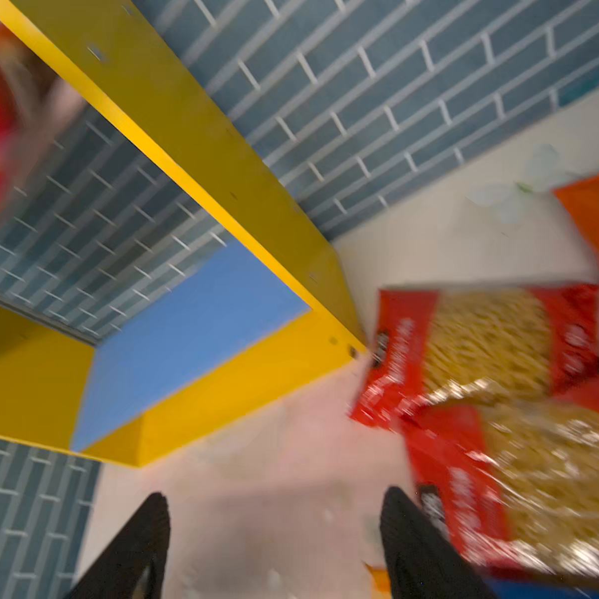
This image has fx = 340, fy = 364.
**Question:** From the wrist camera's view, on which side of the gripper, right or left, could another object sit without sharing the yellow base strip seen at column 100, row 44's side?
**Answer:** right

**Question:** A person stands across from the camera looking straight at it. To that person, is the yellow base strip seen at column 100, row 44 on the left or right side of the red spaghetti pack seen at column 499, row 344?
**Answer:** right

